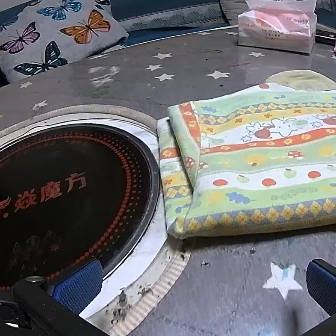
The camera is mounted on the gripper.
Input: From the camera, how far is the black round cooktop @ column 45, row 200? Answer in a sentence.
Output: As far as I can tell, the black round cooktop @ column 45, row 200 is 26.7 centimeters from the camera.
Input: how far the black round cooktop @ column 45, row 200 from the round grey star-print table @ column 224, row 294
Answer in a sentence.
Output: Measured point to point, the black round cooktop @ column 45, row 200 and the round grey star-print table @ column 224, row 294 are 17.6 centimeters apart.
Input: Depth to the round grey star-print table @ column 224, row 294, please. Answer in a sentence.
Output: From the lens, the round grey star-print table @ column 224, row 294 is about 17.5 centimeters away.
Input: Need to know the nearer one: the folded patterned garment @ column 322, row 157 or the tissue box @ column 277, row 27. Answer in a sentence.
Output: Between the folded patterned garment @ column 322, row 157 and the tissue box @ column 277, row 27, the one that comes first in depth is the folded patterned garment.
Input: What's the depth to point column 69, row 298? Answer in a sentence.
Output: From the viewpoint of this photo, point column 69, row 298 is 10.7 centimeters away.
